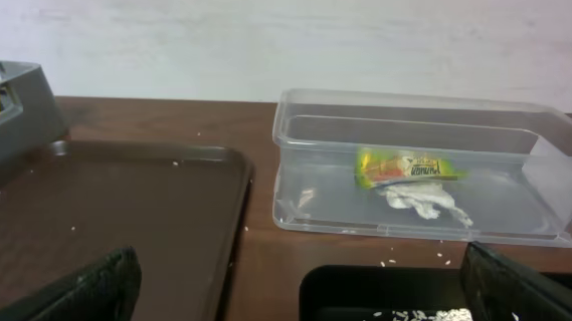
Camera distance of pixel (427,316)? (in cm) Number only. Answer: 25.9
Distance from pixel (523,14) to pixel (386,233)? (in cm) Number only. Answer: 44.2
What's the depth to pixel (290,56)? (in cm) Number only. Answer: 55.8
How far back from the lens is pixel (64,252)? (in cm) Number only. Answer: 30.7
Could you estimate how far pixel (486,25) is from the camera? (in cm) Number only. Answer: 51.1
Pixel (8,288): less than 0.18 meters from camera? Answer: No
